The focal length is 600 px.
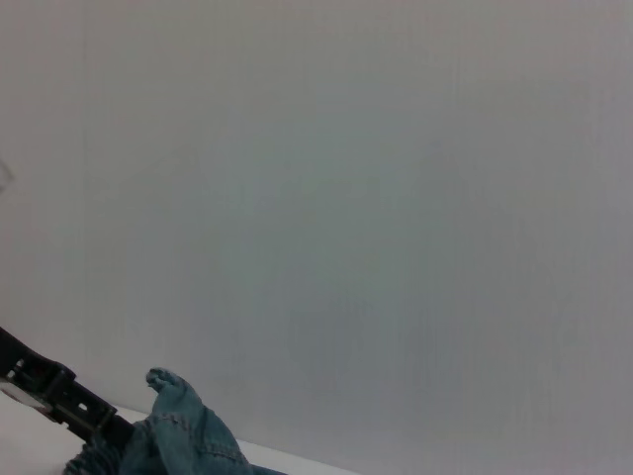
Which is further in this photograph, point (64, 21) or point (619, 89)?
point (64, 21)

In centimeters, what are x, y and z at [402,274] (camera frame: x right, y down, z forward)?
(6.4, 2.9, 48.4)

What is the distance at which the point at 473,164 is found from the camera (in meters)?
0.452

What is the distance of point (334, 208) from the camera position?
50.6 centimetres

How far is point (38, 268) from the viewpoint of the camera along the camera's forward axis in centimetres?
68.0

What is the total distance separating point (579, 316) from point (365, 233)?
0.563ft

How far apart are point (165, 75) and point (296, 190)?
0.178 m

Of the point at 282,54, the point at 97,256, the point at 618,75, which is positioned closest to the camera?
the point at 618,75

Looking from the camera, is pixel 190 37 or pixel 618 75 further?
pixel 190 37

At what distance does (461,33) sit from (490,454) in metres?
0.319

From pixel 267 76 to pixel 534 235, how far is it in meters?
0.260

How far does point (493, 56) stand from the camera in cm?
44.1

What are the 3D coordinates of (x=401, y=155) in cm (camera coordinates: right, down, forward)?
(6.2, -6.6, 47.6)

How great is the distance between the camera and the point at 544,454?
0.440 meters

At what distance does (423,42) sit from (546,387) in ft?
0.895

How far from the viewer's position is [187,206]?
577 mm

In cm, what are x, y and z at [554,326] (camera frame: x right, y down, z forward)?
(16.5, 6.2, 43.2)

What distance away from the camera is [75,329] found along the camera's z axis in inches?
26.06

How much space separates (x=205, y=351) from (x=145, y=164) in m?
0.193

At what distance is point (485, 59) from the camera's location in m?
0.443

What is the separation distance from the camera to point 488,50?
0.442 meters

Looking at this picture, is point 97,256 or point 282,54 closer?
point 282,54

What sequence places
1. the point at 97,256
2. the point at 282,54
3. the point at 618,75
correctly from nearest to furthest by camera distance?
the point at 618,75 → the point at 282,54 → the point at 97,256
